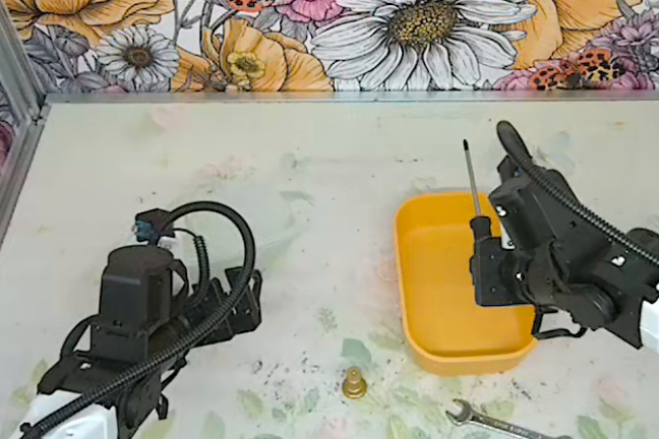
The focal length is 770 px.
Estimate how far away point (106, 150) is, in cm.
116.7
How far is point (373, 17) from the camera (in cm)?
116.1
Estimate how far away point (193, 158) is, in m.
1.162
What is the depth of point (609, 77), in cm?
127.0
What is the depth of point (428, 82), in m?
1.271
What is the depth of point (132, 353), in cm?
66.3
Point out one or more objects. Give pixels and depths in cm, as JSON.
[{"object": "silver open-end wrench", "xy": [466, 414], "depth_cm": 90.3}]
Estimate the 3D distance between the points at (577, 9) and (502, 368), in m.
0.547
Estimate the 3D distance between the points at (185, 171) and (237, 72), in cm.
20.1
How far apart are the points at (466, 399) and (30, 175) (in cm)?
70.5
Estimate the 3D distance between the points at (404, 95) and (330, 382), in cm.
53.4
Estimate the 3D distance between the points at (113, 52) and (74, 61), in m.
0.070
